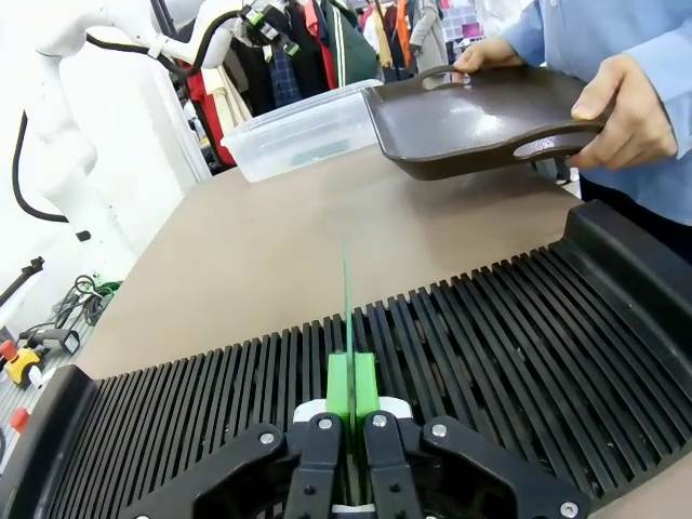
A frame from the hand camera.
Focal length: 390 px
Q: Along the viewing direction, how far away is the spot at column 77, row 306? In centimeters, please. No need to be exact.
A: Maybe 78 centimetres.
Q: Depth estimate for the spot at column 418, row 212, please. In centimeters, please. No need to be exact.
A: I'd say 42 centimetres.
Q: Need the closer of the spot at column 455, row 199 and the spot at column 87, row 377 to the camera.
A: The spot at column 87, row 377, I think.
Q: Compute the depth of the spot at column 137, row 188 in camera coordinates. In centimeters, please. No need to be exact.
A: 180 centimetres, roughly.
